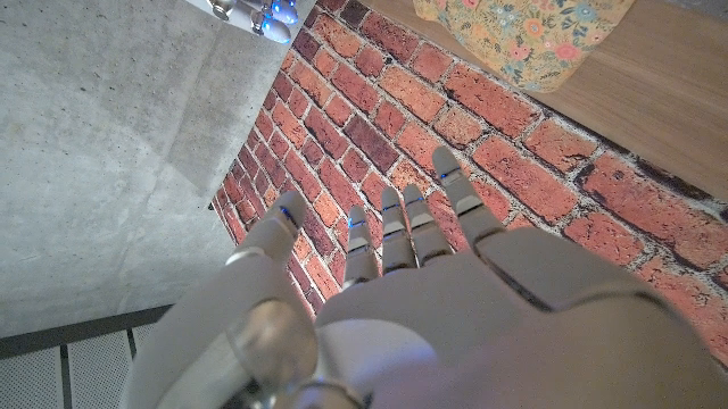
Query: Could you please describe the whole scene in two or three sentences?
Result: A silvery robotic hand with its fingers extended fills the lower part of the view, in front of a surface with a red brick pattern. To the left is a plain grey, concrete-like surface, and at the upper right a floral-patterned piece of material lies on a wood-look surface. Part of what looks like another robotic hand, with blue glints, shows at the top edge.
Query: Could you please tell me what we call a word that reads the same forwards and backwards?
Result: A palindrome
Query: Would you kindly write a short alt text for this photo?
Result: A metallic robotic hand reaches out over a red brick-patterned surface.
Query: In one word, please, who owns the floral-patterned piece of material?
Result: Unknown
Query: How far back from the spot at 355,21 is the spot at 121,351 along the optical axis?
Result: about 38.7 cm
